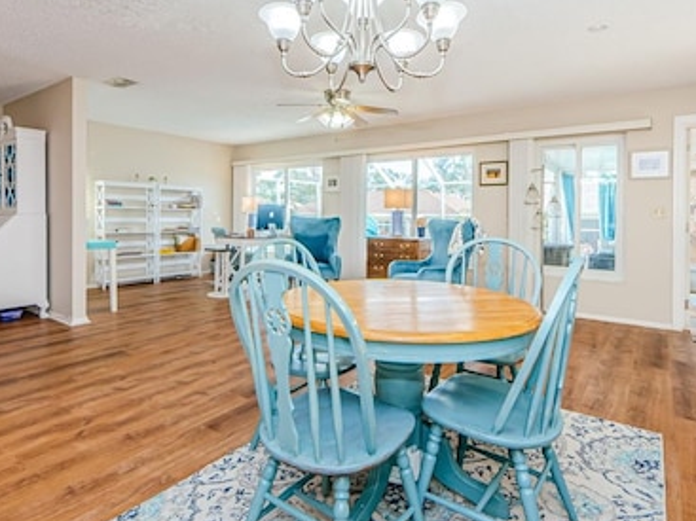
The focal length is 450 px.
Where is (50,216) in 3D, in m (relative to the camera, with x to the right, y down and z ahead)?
(-3.00, -0.46, 4.49)

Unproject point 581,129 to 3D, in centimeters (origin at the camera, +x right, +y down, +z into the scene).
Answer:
(239, -137, 460)

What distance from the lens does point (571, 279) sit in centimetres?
136

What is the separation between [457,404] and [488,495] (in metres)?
0.28

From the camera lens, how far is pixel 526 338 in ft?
4.94

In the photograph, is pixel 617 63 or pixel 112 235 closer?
pixel 617 63

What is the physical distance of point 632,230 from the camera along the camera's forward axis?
4516 millimetres

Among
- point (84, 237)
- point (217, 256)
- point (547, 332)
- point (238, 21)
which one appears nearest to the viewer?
point (547, 332)

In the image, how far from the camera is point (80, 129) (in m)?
4.14

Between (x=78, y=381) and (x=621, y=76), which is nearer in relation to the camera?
(x=78, y=381)

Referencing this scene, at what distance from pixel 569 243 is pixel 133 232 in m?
5.85

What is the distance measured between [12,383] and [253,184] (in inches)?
219

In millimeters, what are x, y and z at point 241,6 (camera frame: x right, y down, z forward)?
(-644, -1539, 2591)

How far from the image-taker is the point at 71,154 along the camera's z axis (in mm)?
4114

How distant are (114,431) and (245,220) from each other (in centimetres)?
597

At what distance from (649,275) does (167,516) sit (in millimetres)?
4577

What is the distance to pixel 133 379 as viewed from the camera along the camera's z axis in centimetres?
292

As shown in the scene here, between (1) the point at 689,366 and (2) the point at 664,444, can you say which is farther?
(1) the point at 689,366

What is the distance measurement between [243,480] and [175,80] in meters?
3.65

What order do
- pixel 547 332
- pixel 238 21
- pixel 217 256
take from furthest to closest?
pixel 217 256
pixel 238 21
pixel 547 332

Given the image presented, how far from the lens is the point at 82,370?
10.1 feet

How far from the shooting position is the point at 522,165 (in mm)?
5061

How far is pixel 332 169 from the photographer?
22.2ft
